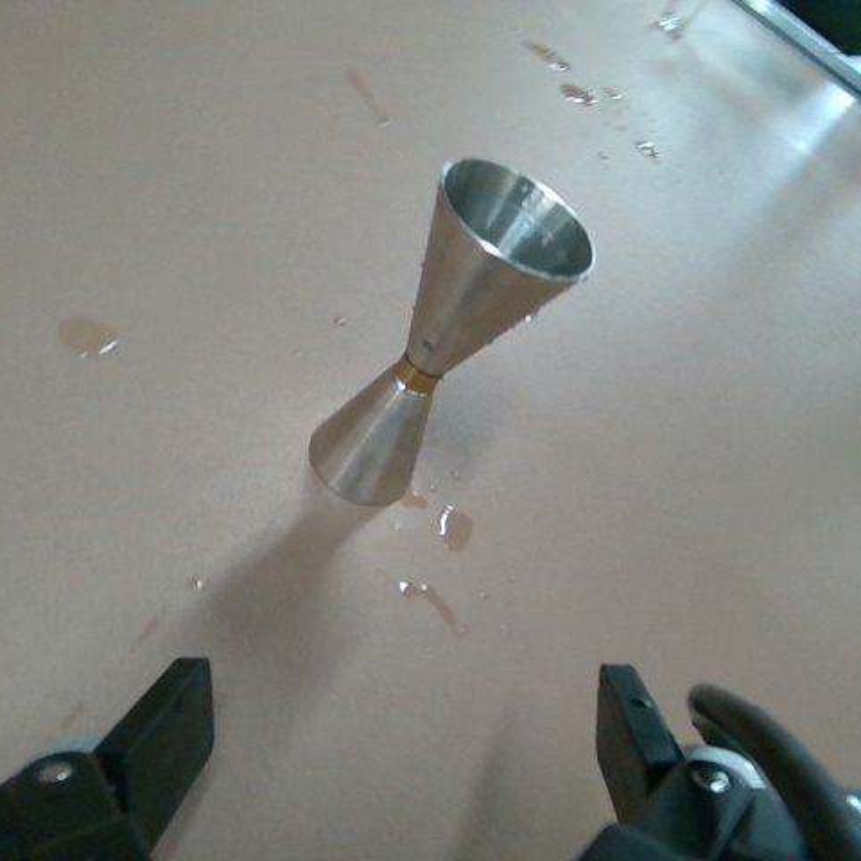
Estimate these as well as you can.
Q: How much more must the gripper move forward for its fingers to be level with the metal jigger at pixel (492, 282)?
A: 0.9 in from the fingertips.
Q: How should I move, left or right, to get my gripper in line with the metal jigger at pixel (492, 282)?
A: It's right for the metal jigger at pixel (492, 282).
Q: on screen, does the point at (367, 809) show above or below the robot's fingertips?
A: The point at (367, 809) appears below the robot's fingertips in the camera image.
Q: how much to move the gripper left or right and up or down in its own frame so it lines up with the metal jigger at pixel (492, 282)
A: Move the gripper 0.8 in to the right and 4.0 in up.
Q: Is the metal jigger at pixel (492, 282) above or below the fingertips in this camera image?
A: In the camera image, the metal jigger at pixel (492, 282) is above the fingertips.
